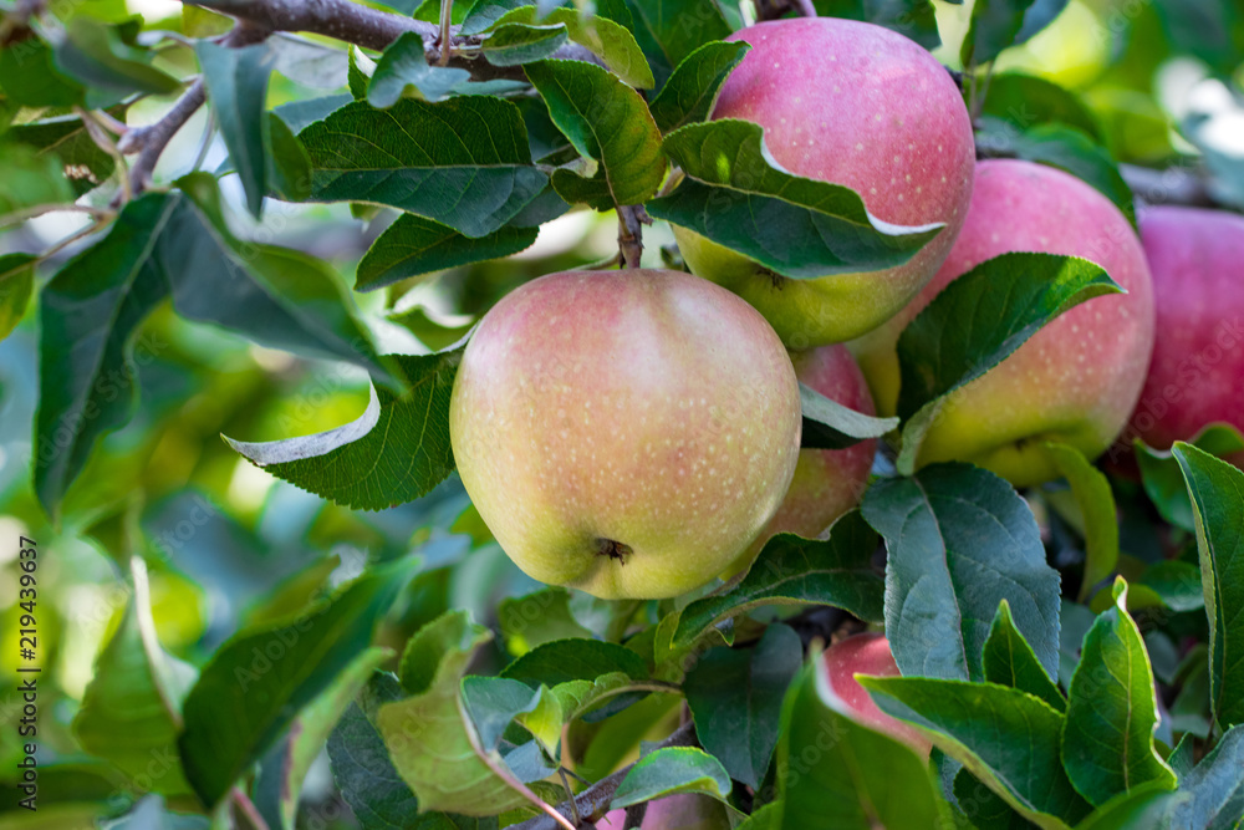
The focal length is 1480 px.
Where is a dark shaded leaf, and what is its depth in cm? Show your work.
Location: (775, 208)
Edges: (663, 146), (907, 260)
Apparent span = sqrt((907 - 663)**2 + (260 - 146)**2) = 269 px
Real span ~ 6.1 cm
Depth = focal length * real span / apparent span = 1480 * 6.1 / 269 = 33.6 cm
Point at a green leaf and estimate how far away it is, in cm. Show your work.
Location: (96, 341)
Edges: (44, 505), (143, 197)
Apparent span = sqrt((143 - 44)**2 + (505 - 197)**2) = 324 px
Real span ~ 6.6 cm
Depth = focal length * real span / apparent span = 1480 * 6.6 / 324 = 30.1 cm
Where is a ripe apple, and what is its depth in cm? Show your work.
Location: (626, 429)
Edges: (449, 412), (798, 447)
Apparent span = sqrt((798 - 449)**2 + (447 - 412)**2) = 351 px
Real span ~ 8.1 cm
Depth = focal length * real span / apparent span = 1480 * 8.1 / 351 = 34.2 cm
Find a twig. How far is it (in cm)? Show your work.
Location: (176, 116)
Edges: (131, 188), (310, 4)
Apparent span = sqrt((310 - 131)**2 + (188 - 4)**2) = 257 px
Real span ~ 5.8 cm
Depth = focal length * real span / apparent span = 1480 * 5.8 / 257 = 33.4 cm
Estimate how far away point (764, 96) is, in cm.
36.4
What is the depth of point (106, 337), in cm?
30.2
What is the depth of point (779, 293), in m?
0.38
